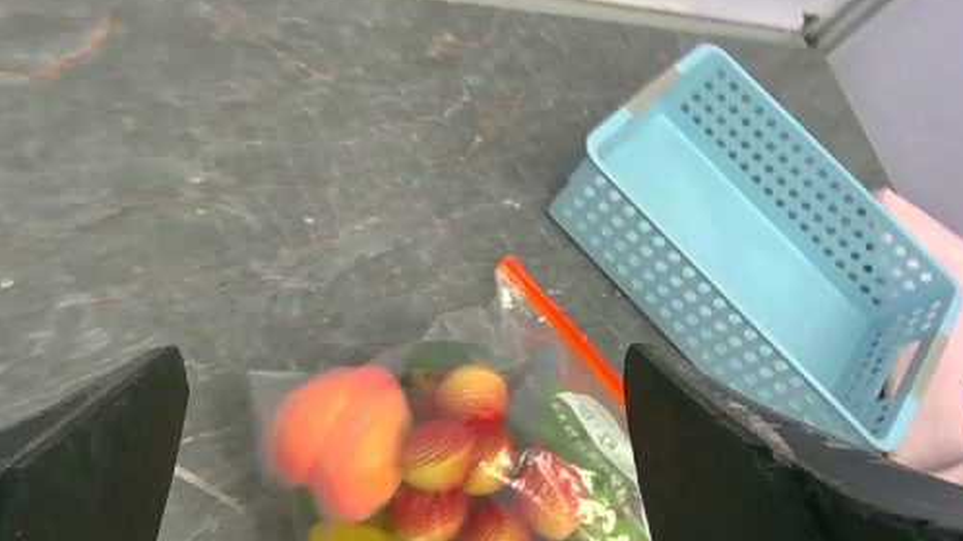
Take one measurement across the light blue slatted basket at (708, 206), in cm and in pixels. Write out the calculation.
Physical size: about 29.6 cm
Edges: (616, 113), (915, 412)
Size in pixels = sqrt((915 - 616)^2 + (412 - 113)^2) = 423 px
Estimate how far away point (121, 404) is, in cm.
11.5
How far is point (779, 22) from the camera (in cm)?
85.8
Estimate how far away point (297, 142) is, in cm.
54.8
